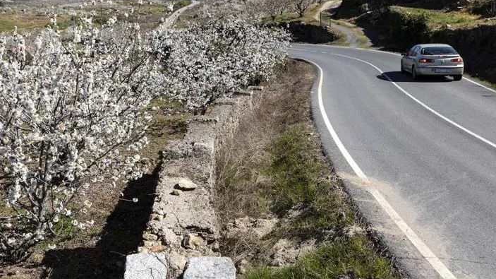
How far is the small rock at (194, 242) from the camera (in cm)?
527.0
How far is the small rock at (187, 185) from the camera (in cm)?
663.1
